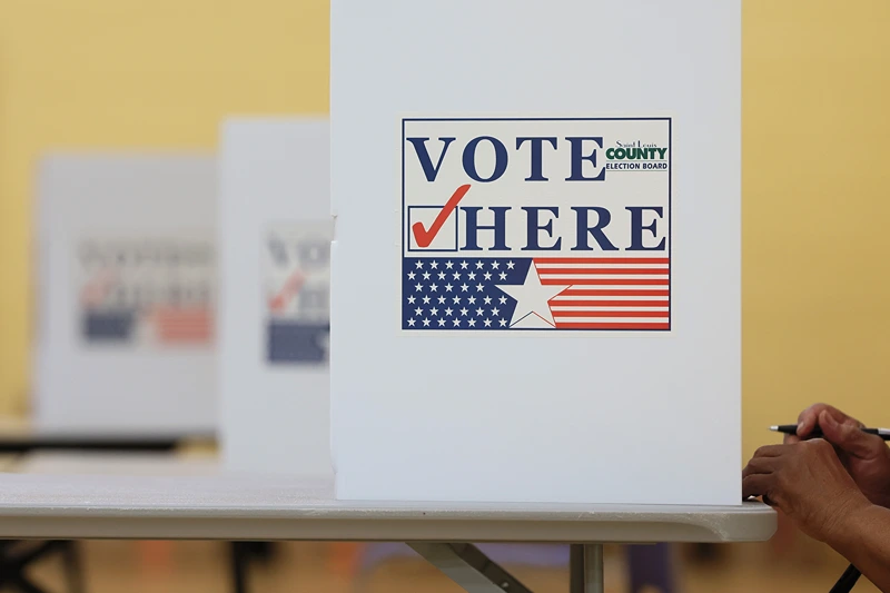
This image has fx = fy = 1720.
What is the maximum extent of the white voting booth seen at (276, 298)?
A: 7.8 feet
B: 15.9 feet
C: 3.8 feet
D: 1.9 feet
D
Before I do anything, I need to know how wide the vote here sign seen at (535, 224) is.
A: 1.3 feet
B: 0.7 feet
B
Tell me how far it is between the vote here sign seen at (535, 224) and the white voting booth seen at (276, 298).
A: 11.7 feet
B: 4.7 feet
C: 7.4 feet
B
